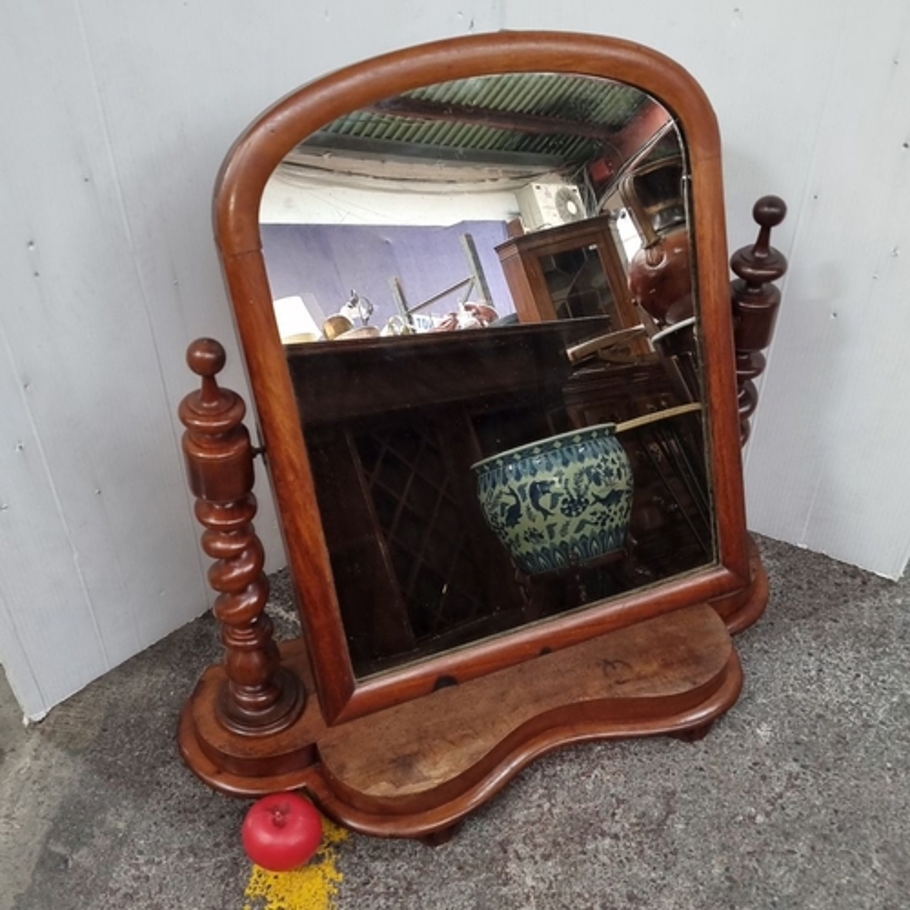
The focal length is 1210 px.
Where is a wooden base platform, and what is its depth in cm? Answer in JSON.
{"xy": [474, 725], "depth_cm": 116.8}
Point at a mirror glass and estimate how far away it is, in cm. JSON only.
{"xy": [495, 357], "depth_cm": 119.3}
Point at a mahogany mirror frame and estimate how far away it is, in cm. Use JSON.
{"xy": [281, 392], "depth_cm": 107.9}
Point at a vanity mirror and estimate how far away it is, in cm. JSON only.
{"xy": [475, 426], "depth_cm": 120.3}
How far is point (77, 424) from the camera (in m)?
1.250
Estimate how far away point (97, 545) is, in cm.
130.8
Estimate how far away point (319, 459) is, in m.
1.126
